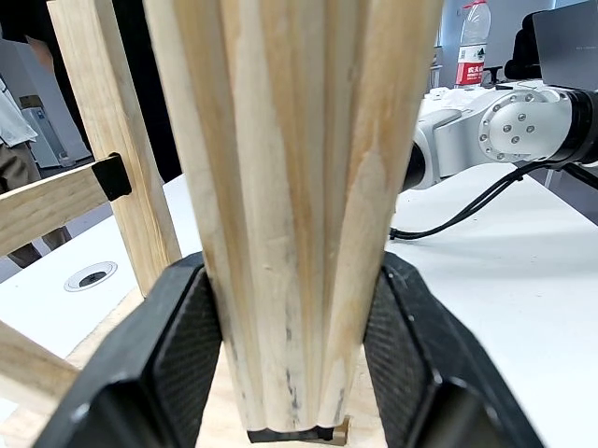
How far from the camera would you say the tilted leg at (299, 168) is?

6 centimetres

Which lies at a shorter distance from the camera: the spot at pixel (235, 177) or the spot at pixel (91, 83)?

The spot at pixel (235, 177)

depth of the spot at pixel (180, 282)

7 centimetres

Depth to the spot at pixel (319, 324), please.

9 centimetres

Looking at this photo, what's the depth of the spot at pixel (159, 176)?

22 centimetres

